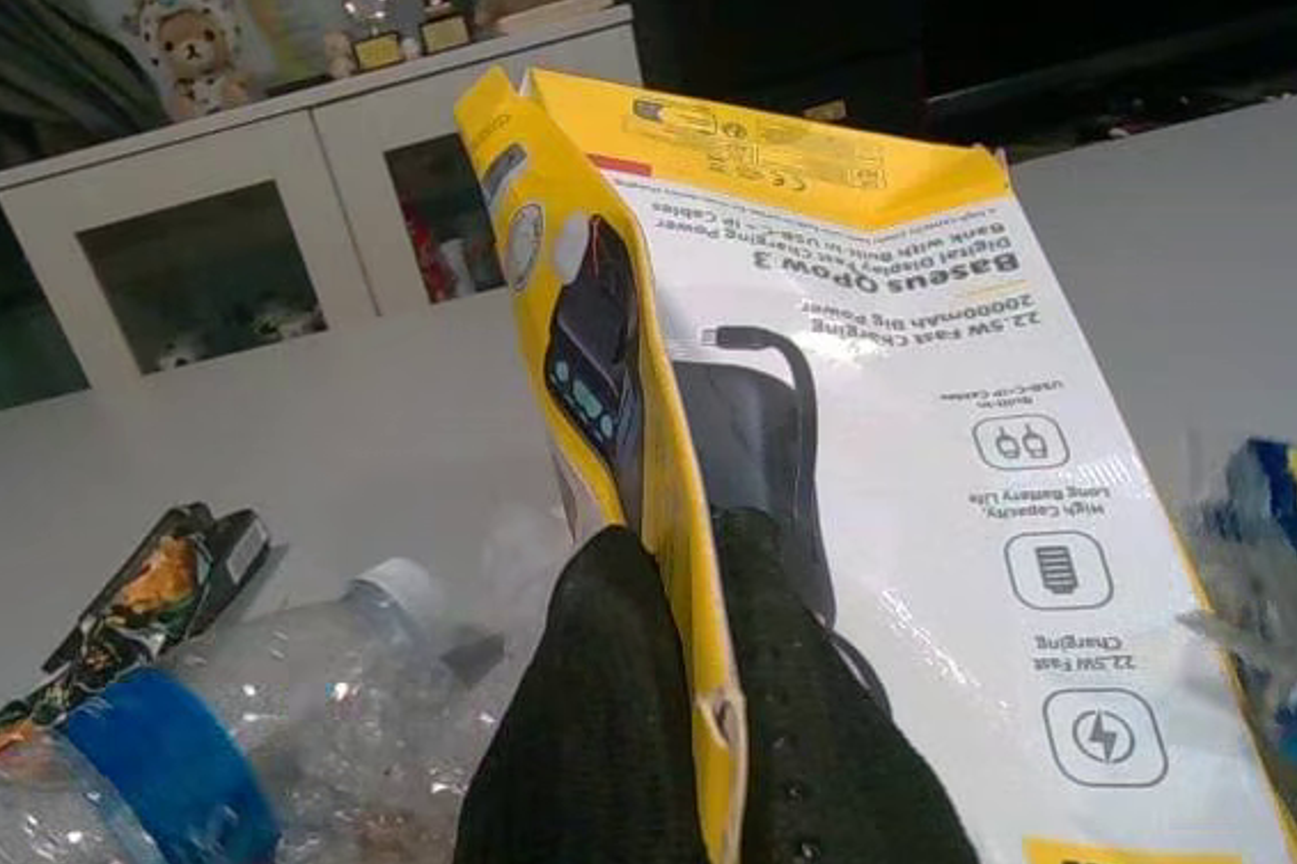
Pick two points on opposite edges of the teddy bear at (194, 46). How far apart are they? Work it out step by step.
Real size ≈ 12.3 cm
Edges: (149, 58), (240, 36)
Size in the image = √((240 − 149)² + (58 − 36)²) = 94 px
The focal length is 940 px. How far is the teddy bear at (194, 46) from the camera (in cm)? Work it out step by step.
Distance from the camera = focal length × real size ÷ size in the image = 940 × 12.3 ÷ 94 = 123.0 cm
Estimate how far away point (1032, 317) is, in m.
0.153
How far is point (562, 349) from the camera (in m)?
0.124
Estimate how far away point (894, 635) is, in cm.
11.4
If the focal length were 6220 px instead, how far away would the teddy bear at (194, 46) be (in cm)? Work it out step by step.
Distance from the camera = focal length × real size ÷ size in the image = 6220 × 12.3 ÷ 94 = 813.9 cm
